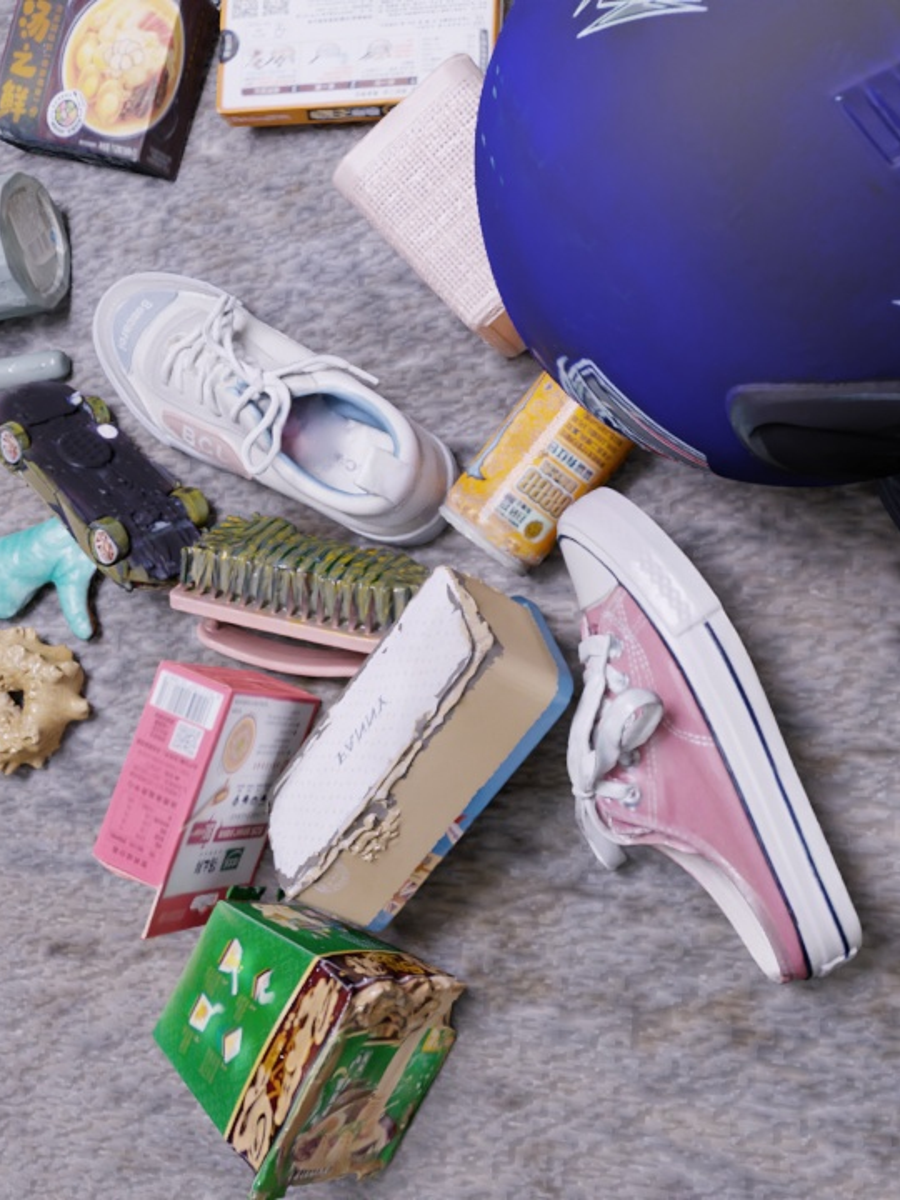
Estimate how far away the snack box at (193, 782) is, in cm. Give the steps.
Edges: (245, 670), (147, 938)
Actual span across the view ≈ 14.4 cm
Apparent span = √((245 − 147)² + (938 − 670)²) = 285 px
Focal length ≈ 1530 px
Depth = focal length × actual span / apparent span = 1530 × 14.4 / 285 = 77.3 cm
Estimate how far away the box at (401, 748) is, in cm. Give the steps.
Edges: (527, 602), (298, 902)
Actual span across the view ≈ 17.9 cm
Apparent span = √((527 − 298)² + (902 − 602)²) = 377 px
Depth = focal length × actual span / apparent span = 1530 × 17.9 / 377 = 72.6 cm
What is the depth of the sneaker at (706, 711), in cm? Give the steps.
Edges: (578, 498), (778, 979)
Actual span across the view ≈ 23.6 cm
Apparent span = √((778 − 578)² + (979 − 498)²) = 521 px
Depth = focal length × actual span / apparent span = 1530 × 23.6 / 521 = 69.3 cm
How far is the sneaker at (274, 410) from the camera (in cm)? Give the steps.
Edges: (93, 313), (447, 491)
Actual span across the view ≈ 20.8 cm
Apparent span = √((447 − 93)² + (491 − 313)²) = 396 px
Depth = focal length × actual span / apparent span = 1530 × 20.8 / 396 = 80.4 cm
